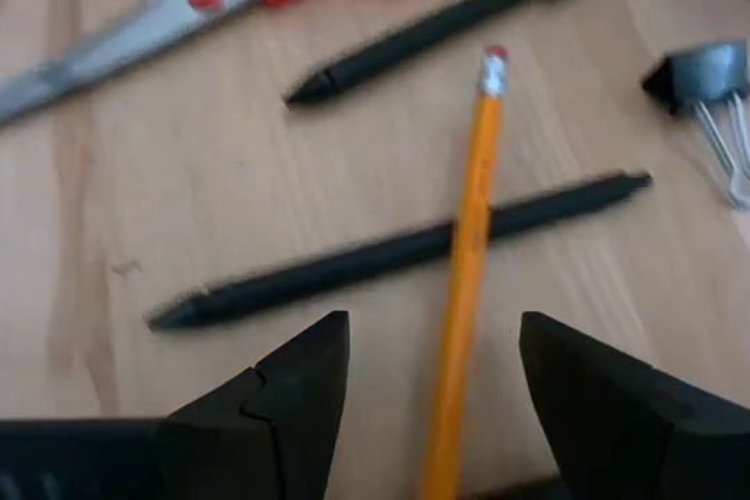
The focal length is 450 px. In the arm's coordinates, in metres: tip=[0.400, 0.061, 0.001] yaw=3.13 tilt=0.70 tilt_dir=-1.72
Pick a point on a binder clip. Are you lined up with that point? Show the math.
Binder clip: at (699, 81)
Where the gripper would land if lowered vertically: (425, 334)
Offset right in the picture ≈ 0.093 m
Offset up in the picture ≈ 0.084 m
Picture right, in the arm's axes = (cos(yaw), sin(yaw)) = (cos(3.13), sin(3.13)) = (-1.000, 0.012)
Picture up, in the arm's axes = (-sin(yaw), cos(yaw)) = (-0.012, -1.000)
Move = offset right × picture right + offset up × picture up = 0.093 × (-1.000, 0.012) + 0.084 × (-0.012, -1.000) = (-0.094, -0.083) m
Goal = tip + move = (0.400, 0.061) + (-0.094, -0.083) = (0.306, -0.022) m
Distance to move = √((-0.094)² + (-0.083)²) = 0.125 m
Lined up (within 0.02 m)? 0.125 ≥ 0.02, so no
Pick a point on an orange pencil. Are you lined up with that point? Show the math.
Orange pencil: at (470, 235)
Where the gripper would land if lowered vertically: (425, 334)
Offset right in the picture ≈ 0.011 m
Offset up in the picture ≈ 0.024 m
Picture right, in the arm's axes = (cos(yaw), sin(yaw)) = (cos(3.13), sin(3.13)) = (-1.000, 0.012)
Picture up, in the arm's axes = (-sin(yaw), cos(yaw)) = (-0.012, -1.000)
Move = offset right × picture right + offset up × picture up = 0.011 × (-1.000, 0.012) + 0.024 × (-0.012, -1.000) = (-0.011, -0.024) m
Goal = tip + move = (0.400, 0.061) + (-0.011, -0.024) = (0.389, 0.037) m
Distance to move = √((-0.011)² + (-0.024)²) = 0.026 m
Lined up (within 0.02 m)? 0.026 ≥ 0.02, so no
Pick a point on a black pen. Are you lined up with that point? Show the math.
Black pen: at (232, 300)
Where the gripper would land if lowered vertically: (425, 334)
Offset right in the picture ≈ -0.049 m
Offset up in the picture ≈ 0.006 m
Picture right, in the arm's axes = (cos(yaw), sin(yaw)) = (cos(3.13), sin(3.13)) = (-1.000, 0.012)
Picture up, in the arm's axes = (-sin(yaw), cos(yaw)) = (-0.012, -1.000)
Move = offset right × picture right + offset up × picture up = -0.049 × (-1.000, 0.012) + 0.006 × (-0.012, -1.000) = (0.049, -0.007) m
Goal = tip + move = (0.400, 0.061) + (0.049, -0.007) = (0.449, 0.054) m
Distance to move = √(0.049² + (-0.007)²) = 0.049 m
Lined up (within 0.02 m)? 0.049 ≥ 0.02, so no
